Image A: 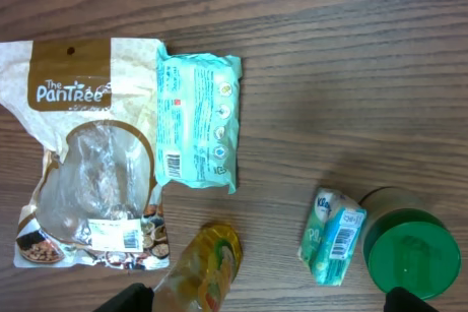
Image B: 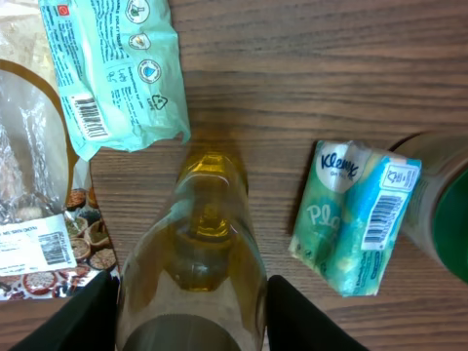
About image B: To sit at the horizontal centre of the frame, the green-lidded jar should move left.
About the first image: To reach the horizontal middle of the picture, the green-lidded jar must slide left.
